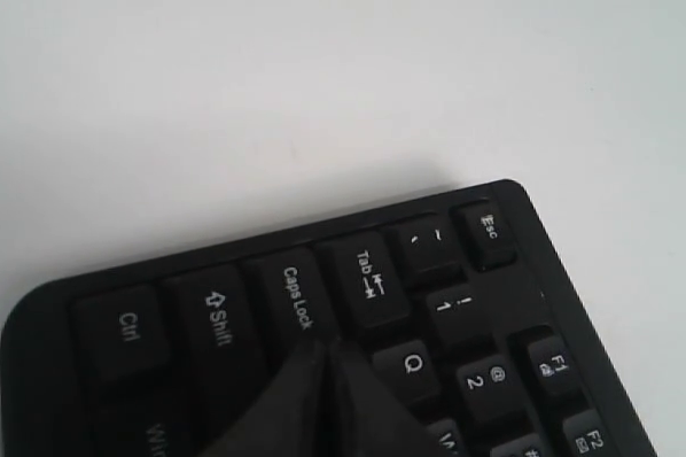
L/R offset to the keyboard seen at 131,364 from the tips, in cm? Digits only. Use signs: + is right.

-4.1

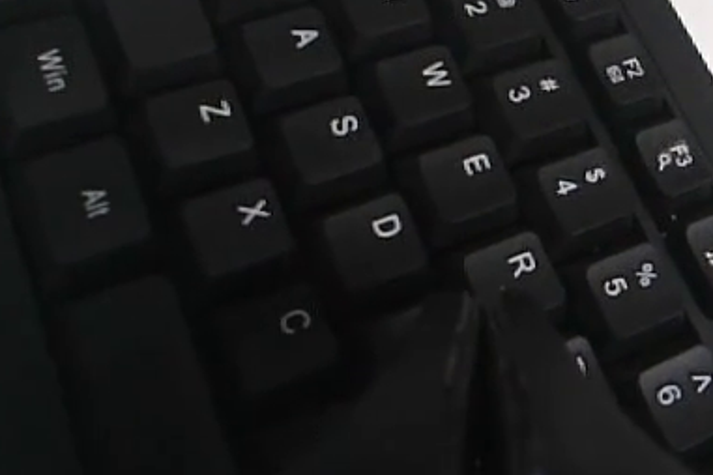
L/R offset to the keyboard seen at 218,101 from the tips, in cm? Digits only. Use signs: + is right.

-4.3

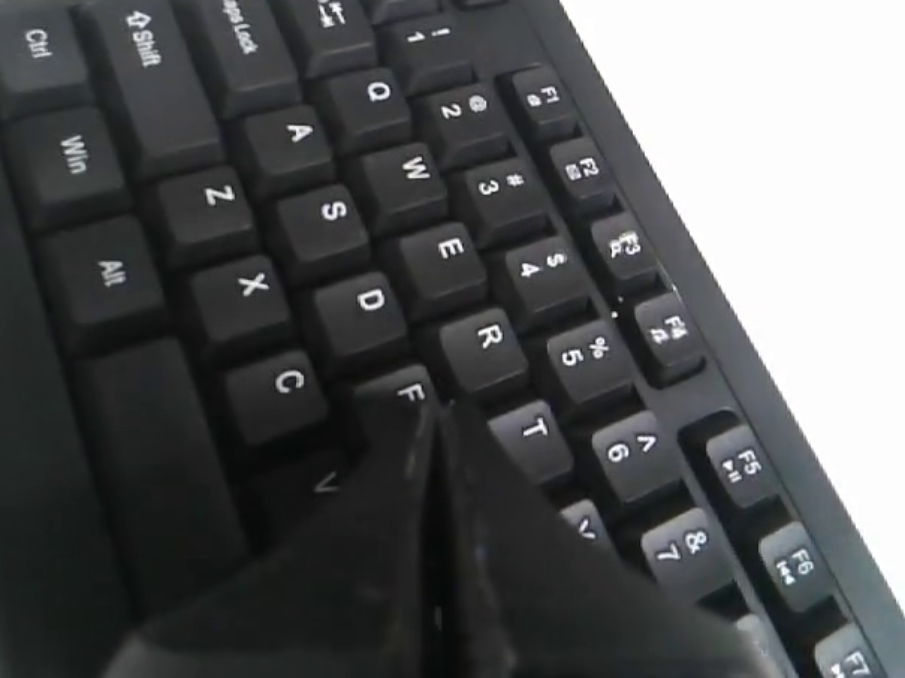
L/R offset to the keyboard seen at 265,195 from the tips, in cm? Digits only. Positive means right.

-3.2

